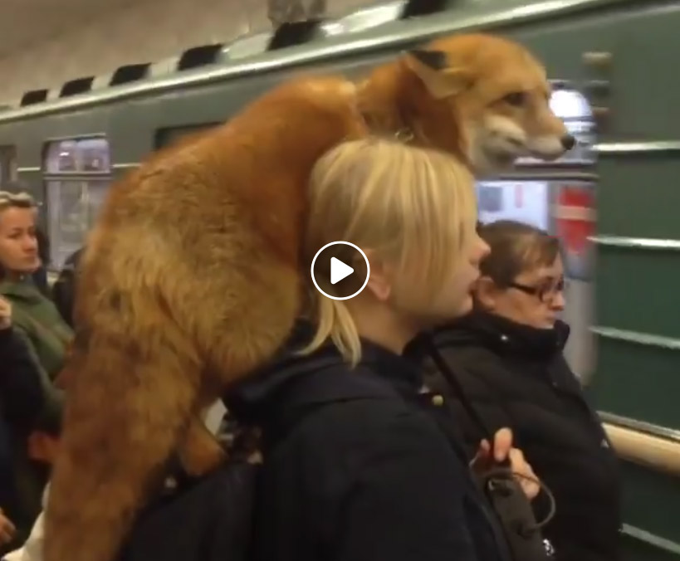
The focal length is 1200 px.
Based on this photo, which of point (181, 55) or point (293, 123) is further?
point (181, 55)

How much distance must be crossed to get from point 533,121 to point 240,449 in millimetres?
1520

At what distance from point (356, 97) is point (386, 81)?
0.22 metres

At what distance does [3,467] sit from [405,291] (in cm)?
203

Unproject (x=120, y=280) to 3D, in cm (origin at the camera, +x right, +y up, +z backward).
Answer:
(-28, 0, -154)

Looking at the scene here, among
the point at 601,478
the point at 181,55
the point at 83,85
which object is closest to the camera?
the point at 601,478

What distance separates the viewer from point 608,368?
10.3 feet

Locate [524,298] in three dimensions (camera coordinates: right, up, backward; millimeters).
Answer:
(349, -34, -2275)

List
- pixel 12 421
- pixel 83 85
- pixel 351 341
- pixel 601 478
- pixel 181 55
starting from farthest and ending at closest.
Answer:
pixel 83 85, pixel 181 55, pixel 12 421, pixel 601 478, pixel 351 341

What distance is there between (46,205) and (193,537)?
5872 millimetres

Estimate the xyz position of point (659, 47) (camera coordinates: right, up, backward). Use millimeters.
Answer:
(786, 573, -2951)

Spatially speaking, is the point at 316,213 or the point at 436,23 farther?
the point at 436,23

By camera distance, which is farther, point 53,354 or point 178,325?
point 53,354

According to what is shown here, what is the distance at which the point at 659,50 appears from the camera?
2955 mm

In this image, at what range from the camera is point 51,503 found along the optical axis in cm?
160

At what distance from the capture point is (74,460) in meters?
1.55

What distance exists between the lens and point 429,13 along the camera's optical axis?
3.97m

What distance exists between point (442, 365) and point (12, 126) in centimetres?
661

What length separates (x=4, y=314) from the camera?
10.5 ft

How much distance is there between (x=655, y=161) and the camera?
3002 millimetres

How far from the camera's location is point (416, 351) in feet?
5.16

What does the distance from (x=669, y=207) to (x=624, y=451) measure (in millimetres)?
635

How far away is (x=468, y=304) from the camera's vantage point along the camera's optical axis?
155 centimetres
